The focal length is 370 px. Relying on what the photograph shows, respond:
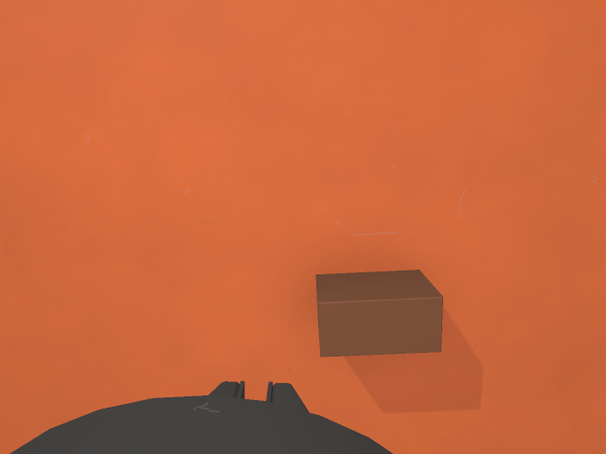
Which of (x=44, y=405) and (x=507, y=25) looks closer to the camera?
(x=507, y=25)

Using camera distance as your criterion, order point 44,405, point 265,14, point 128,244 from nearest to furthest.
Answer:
point 265,14 < point 128,244 < point 44,405

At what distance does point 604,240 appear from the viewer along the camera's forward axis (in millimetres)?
193

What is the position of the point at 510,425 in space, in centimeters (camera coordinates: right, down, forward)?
(12.4, 11.9, 22.0)

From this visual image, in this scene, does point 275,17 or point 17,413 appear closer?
point 275,17

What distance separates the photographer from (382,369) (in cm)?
21.2

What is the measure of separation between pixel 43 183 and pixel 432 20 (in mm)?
208

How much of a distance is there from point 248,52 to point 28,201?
0.449 ft

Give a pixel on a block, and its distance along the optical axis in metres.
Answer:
(378,313), 0.165 metres

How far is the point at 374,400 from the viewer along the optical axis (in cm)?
21.7

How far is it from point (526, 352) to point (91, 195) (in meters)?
0.253

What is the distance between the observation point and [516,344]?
20.8cm

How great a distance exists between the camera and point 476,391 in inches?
8.45

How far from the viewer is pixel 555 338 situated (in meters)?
0.206

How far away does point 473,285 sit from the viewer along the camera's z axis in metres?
0.200

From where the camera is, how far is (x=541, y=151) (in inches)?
7.21

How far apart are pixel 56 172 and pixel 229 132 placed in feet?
0.300

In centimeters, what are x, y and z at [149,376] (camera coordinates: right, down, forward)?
(-9.0, 8.7, 21.4)
